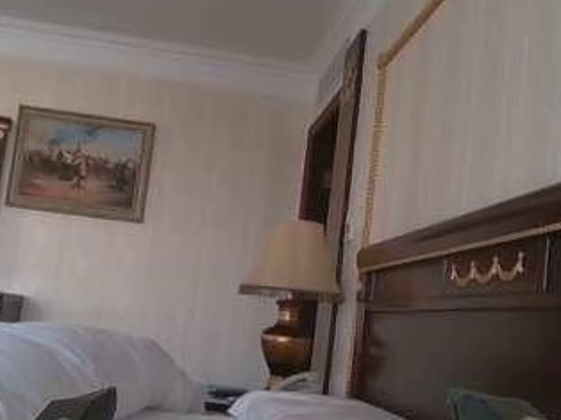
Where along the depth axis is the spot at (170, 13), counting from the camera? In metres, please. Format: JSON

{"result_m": 3.74}

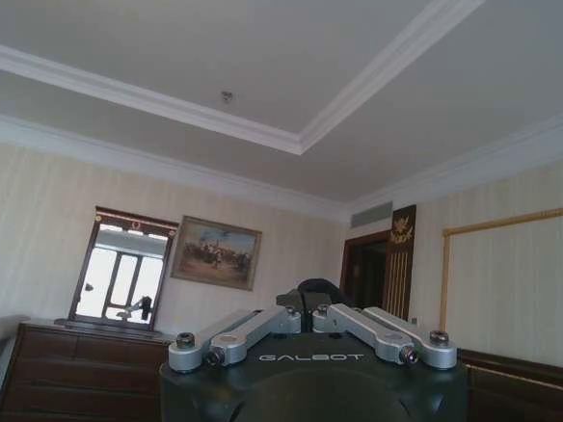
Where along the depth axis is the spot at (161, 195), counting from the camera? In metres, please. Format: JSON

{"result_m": 3.51}

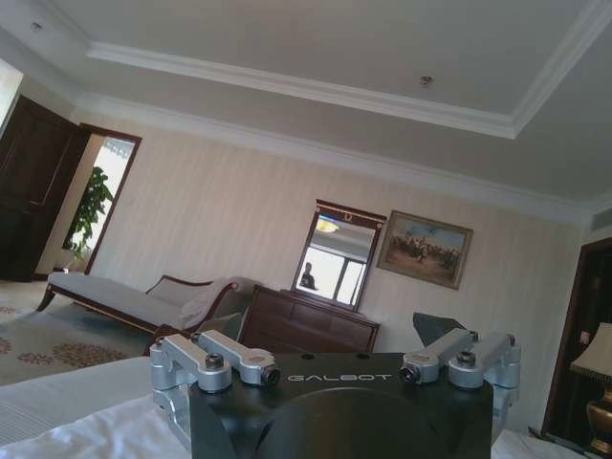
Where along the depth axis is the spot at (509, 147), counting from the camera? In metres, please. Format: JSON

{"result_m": 2.85}

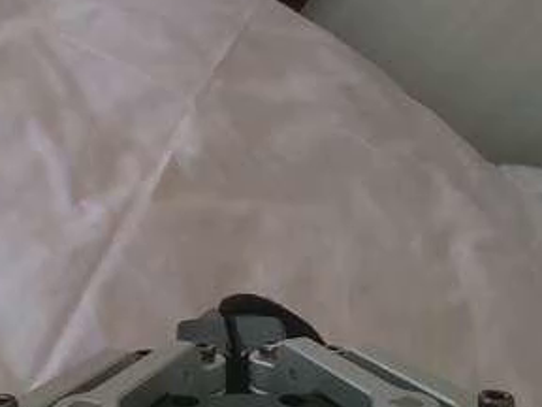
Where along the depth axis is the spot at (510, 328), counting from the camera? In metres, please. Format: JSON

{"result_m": 0.87}

